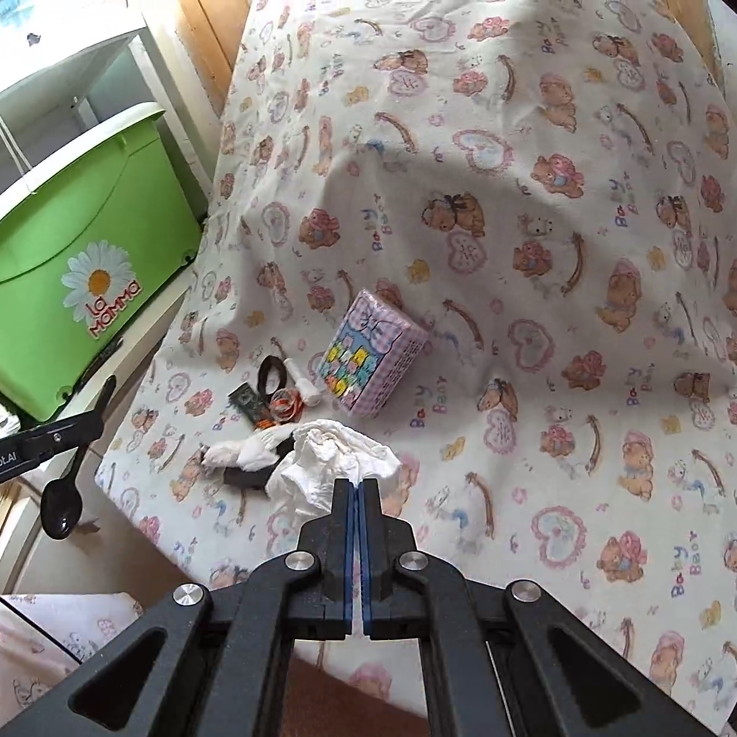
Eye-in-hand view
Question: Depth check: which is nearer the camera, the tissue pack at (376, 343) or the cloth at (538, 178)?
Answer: the cloth

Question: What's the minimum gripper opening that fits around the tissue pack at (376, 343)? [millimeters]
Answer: 55 mm

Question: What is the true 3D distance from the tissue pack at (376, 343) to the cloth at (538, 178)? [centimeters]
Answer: 14.1 cm

